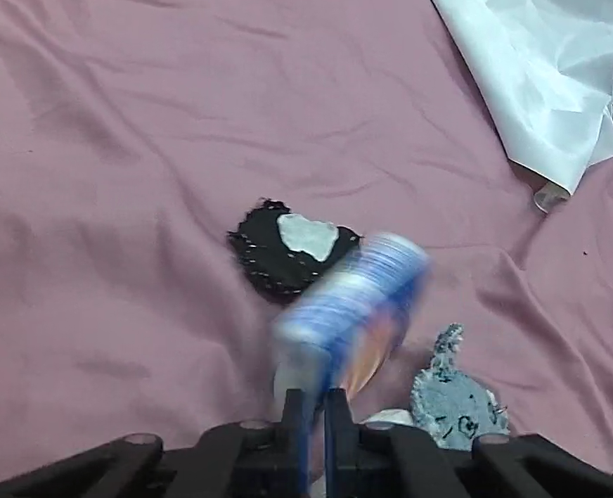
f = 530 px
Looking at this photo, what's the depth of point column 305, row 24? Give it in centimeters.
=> 33.3 centimeters
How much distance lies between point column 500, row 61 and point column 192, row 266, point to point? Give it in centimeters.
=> 30.4 centimeters
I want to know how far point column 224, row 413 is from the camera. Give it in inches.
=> 7.2 inches
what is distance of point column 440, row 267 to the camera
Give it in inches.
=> 10.2 inches
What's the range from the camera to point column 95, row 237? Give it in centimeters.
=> 19.7 centimeters
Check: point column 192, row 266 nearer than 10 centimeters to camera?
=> No
